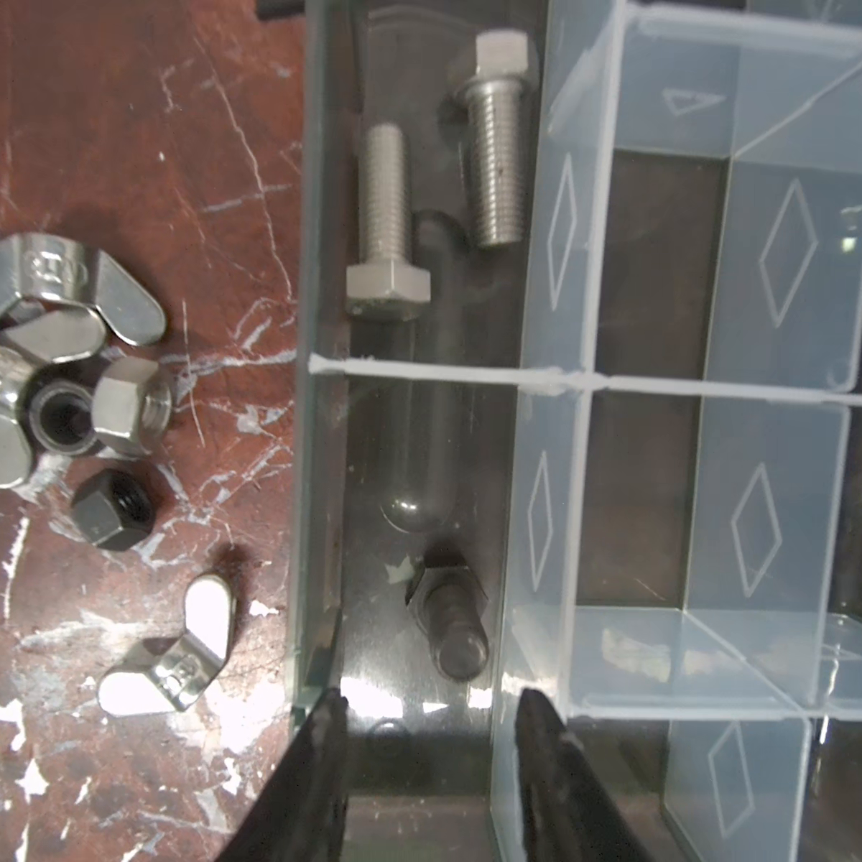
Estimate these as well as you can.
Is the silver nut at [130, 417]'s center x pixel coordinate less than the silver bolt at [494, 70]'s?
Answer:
yes
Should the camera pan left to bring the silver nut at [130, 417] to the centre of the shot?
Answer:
yes
